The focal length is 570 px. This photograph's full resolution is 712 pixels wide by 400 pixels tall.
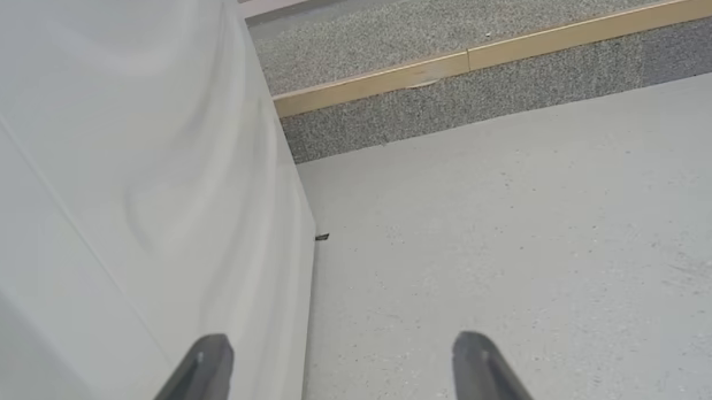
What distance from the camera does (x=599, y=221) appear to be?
63.9 cm

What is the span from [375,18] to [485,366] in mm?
898

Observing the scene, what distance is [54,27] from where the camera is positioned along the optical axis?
10.52 inches

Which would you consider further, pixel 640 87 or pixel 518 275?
pixel 640 87

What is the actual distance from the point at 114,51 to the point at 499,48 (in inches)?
23.75

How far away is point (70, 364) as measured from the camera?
227 millimetres

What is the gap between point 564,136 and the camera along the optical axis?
78.7 cm

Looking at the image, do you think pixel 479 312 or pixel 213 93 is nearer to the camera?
pixel 213 93

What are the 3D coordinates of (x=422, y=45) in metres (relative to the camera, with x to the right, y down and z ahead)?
(0.093, -0.220, 0.846)

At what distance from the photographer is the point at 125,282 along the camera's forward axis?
0.278 metres

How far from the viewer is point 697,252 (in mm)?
569

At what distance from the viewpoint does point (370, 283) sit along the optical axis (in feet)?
2.096

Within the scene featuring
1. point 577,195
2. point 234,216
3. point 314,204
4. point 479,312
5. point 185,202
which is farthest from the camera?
point 314,204

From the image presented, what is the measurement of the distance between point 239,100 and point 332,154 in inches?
14.77

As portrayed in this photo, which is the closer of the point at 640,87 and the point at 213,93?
the point at 213,93

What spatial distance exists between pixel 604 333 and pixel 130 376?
1.388 feet

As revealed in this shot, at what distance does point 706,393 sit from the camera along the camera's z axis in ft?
1.458

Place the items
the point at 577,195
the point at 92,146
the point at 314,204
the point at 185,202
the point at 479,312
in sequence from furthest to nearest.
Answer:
the point at 314,204 > the point at 577,195 > the point at 479,312 > the point at 185,202 > the point at 92,146

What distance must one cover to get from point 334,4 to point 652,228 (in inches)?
24.75

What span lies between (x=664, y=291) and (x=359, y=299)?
0.303m

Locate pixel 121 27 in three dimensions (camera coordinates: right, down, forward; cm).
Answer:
(-13.3, -9.7, 32.9)

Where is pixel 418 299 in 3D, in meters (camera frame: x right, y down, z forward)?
(0.065, 0.108, 0.604)

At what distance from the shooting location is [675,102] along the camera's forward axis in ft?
2.595
